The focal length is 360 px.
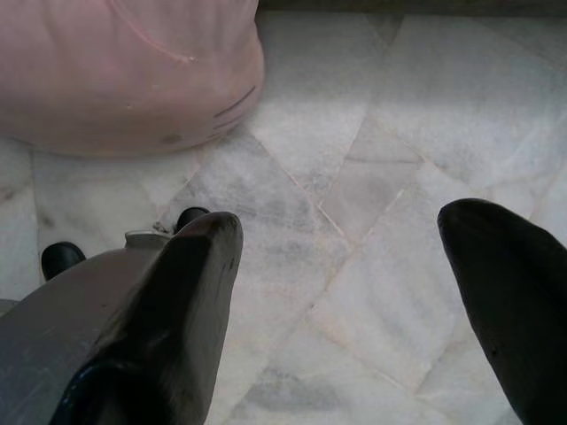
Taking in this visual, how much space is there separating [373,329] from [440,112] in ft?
1.377

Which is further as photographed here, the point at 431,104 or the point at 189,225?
the point at 431,104

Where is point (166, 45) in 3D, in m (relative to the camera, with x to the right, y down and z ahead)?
(-0.118, -0.160, 0.360)

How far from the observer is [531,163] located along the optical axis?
2.253 feet

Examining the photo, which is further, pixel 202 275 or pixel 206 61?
pixel 206 61

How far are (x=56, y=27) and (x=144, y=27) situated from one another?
0.077 meters

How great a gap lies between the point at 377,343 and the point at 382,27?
1.884 feet

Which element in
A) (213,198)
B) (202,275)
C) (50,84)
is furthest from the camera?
(213,198)

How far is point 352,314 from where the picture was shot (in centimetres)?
65.7

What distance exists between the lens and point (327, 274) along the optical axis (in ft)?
2.108

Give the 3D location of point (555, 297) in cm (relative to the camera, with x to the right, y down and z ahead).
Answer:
(4.7, 1.6, 6.1)

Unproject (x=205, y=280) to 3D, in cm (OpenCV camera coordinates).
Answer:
(-1.5, 1.4, 6.6)

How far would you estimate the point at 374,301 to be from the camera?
0.657 metres

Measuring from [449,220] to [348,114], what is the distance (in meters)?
0.564

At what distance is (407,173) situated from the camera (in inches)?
25.72

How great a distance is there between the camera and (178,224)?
1.983 ft

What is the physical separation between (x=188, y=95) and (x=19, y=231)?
394 millimetres

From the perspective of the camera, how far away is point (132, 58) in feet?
1.193

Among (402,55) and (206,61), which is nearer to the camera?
(206,61)

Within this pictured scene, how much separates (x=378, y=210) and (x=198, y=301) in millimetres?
613

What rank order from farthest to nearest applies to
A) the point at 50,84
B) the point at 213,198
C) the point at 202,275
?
1. the point at 213,198
2. the point at 50,84
3. the point at 202,275

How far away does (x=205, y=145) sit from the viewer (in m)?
0.603

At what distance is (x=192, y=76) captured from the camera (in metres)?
0.411
